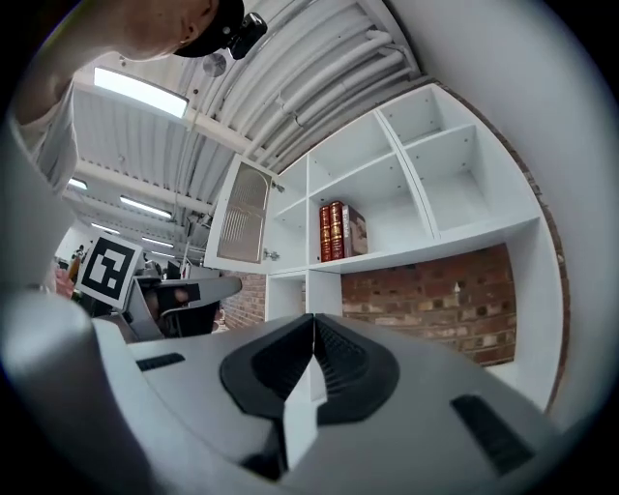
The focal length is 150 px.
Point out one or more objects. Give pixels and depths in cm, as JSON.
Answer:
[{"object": "door", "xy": [242, 213], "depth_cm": 67.5}]

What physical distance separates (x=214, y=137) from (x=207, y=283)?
193.9cm

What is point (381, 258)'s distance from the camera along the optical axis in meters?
0.402

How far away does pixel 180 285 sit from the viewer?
0.120 metres

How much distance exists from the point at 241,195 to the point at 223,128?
1.412 m

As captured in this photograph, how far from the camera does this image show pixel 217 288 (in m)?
0.149

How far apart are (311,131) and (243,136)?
95.7cm

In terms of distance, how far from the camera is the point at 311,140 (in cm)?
129.1

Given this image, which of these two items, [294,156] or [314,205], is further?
[294,156]

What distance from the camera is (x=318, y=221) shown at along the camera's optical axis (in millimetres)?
643

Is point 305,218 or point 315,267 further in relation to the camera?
point 305,218

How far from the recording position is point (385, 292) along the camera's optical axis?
1.962 feet

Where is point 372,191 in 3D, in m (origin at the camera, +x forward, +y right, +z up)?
(0.582, 0.260, 0.223)

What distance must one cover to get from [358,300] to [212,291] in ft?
2.196

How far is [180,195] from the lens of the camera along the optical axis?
2392mm

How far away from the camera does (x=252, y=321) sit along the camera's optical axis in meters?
1.297

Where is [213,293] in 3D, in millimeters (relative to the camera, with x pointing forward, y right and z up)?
(145, -114, -57)
